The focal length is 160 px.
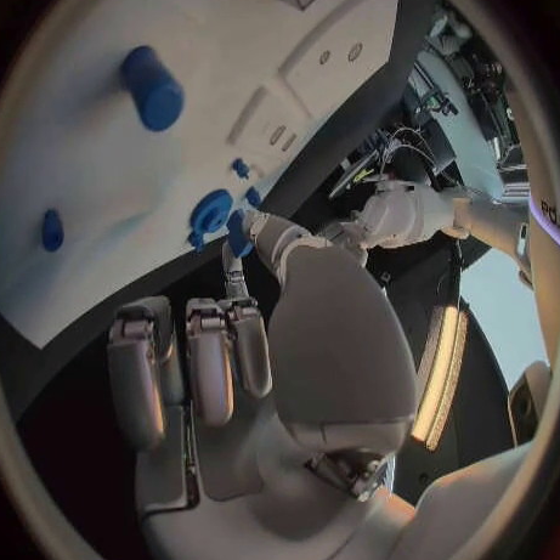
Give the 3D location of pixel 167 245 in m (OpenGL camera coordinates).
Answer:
(-0.145, 0.036, -0.179)

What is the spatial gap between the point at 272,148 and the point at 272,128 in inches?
1.38

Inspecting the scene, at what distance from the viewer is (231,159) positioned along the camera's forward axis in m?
0.15

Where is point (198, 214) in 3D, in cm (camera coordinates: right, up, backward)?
(-9.5, 6.2, -17.2)

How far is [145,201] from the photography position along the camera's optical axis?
98 millimetres

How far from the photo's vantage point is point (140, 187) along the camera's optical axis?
8.5cm

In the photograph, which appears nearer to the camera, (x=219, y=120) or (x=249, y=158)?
(x=219, y=120)

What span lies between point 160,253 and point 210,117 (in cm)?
15.3

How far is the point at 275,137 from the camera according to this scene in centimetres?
16.2

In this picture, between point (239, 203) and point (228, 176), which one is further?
point (239, 203)

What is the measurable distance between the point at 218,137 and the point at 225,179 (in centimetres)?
6.0

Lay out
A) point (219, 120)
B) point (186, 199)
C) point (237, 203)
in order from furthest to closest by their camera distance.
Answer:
point (237, 203)
point (186, 199)
point (219, 120)

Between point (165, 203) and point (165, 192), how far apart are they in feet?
0.04

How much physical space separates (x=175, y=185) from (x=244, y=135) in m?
0.07

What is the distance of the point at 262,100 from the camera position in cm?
10.4

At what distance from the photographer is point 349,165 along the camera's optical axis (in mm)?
1295

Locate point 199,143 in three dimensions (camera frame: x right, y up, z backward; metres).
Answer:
(-0.063, 0.087, -0.103)

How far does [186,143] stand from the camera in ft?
0.30

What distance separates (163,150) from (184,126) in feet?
0.06

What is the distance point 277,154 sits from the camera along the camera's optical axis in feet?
0.65

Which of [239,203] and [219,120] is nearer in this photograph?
[219,120]

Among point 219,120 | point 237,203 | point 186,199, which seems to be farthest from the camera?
point 237,203

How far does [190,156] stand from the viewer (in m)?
0.11
